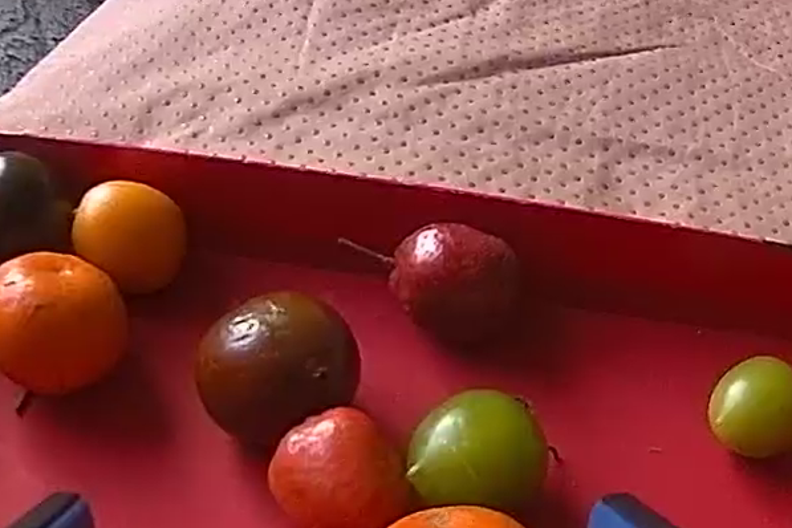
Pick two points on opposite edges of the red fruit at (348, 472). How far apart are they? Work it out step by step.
Real size ≈ 2.9 cm
Edge pixels: (292, 523), (388, 436)
Size in the image = √((388 − 292)² + (523 − 436)²) = 130 px
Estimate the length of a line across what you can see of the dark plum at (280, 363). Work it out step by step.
Real size ≈ 4.0 cm
Edge pixels: (205, 408), (346, 324)
Size in the image = √((346 − 205)² + (408 − 324)²) = 164 px
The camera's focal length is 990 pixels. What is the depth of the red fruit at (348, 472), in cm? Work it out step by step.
Depth = focal length × real size ÷ size in the image = 990 × 2.9 ÷ 130 = 22.1 cm
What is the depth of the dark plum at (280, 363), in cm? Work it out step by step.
Depth = focal length × real size ÷ size in the image = 990 × 4.0 ÷ 164 = 24.1 cm
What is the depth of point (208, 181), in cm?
28.6
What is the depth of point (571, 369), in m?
0.272
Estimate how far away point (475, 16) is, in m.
0.397
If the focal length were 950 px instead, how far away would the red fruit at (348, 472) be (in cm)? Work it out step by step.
Depth = focal length × real size ÷ size in the image = 950 × 2.9 ÷ 130 = 21.2 cm
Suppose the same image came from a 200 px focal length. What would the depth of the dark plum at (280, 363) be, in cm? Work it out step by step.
Depth = focal length × real size ÷ size in the image = 200 × 4.0 ÷ 164 = 4.9 cm
